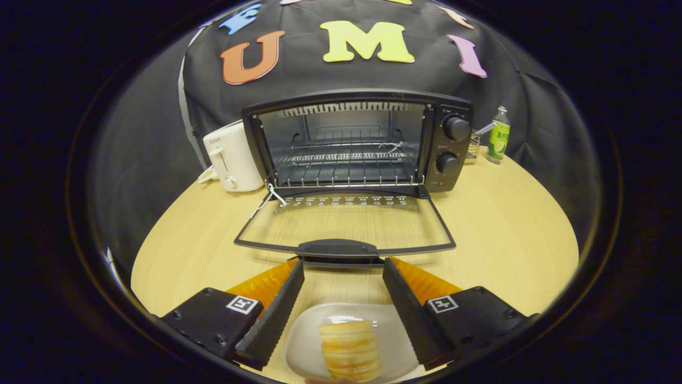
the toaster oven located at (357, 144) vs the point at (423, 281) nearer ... the point at (423, 281)
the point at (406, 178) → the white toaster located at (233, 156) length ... 31cm
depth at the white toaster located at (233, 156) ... 26cm
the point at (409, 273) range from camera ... 11cm
